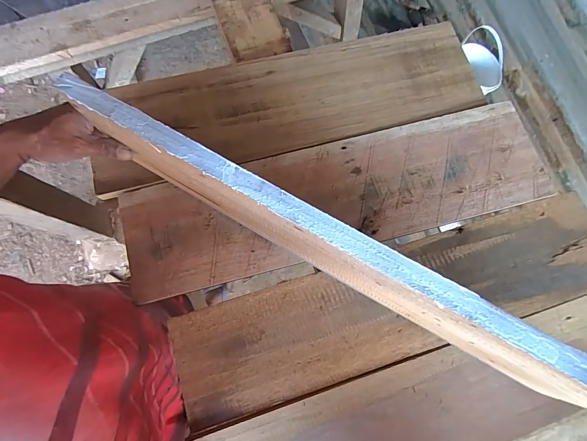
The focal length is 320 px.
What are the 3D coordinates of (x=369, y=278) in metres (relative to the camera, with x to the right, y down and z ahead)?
(0.082, 0.063, 0.349)

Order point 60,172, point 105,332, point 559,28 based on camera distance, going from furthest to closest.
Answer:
1. point 60,172
2. point 559,28
3. point 105,332

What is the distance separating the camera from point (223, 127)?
532 millimetres

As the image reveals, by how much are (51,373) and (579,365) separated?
1.364 ft

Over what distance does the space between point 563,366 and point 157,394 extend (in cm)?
41.4

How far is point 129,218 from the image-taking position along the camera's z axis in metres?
0.492

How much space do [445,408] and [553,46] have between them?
1.403m

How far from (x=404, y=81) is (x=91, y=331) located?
580 millimetres

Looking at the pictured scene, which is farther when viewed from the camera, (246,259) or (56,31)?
(56,31)

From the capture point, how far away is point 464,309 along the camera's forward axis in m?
0.286

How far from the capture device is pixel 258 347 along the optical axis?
44.6cm

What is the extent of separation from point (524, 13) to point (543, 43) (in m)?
0.145

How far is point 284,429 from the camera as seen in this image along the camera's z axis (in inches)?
16.25

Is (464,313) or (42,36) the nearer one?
(464,313)

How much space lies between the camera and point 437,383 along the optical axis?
43.6 cm

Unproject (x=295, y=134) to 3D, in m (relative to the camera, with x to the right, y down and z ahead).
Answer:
(0.003, -0.143, 0.532)

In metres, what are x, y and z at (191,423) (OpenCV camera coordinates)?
(-0.134, 0.266, 0.421)

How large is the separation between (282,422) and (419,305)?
241 millimetres

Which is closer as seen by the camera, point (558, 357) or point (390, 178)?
point (558, 357)

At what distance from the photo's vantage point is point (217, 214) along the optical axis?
49.7cm

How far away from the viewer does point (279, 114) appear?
0.540 metres

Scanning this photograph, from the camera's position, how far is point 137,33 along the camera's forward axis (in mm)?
656

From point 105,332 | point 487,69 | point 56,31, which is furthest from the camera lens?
point 487,69
